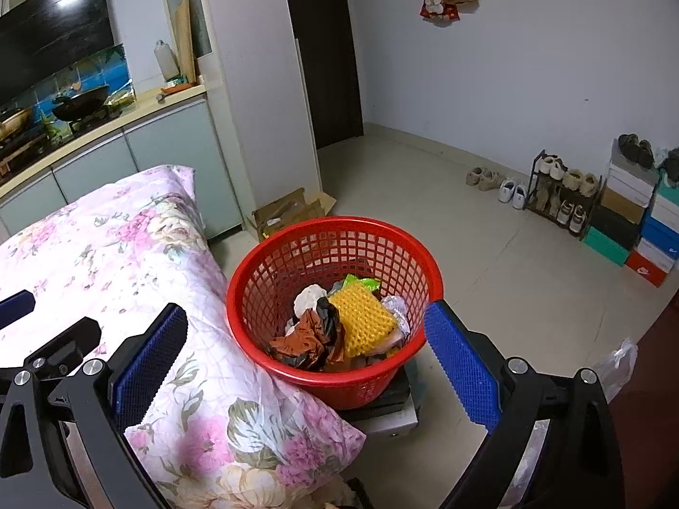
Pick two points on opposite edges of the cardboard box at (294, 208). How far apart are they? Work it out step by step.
Actual span ~ 33.5 cm
Opposite edges: (253, 225), (329, 195)
Span in the image = sqrt((329 - 253)**2 + (225 - 195)**2) = 82 px
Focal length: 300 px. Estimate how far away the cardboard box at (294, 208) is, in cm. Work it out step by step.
Distance = focal length * actual span / span in the image = 300 * 33.5 / 82 = 122.6 cm
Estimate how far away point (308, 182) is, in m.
1.281
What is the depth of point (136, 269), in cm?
29.6
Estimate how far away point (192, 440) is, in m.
0.145
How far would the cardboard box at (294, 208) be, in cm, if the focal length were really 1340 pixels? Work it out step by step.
Distance = focal length * actual span / span in the image = 1340 * 33.5 / 82 = 547.4 cm
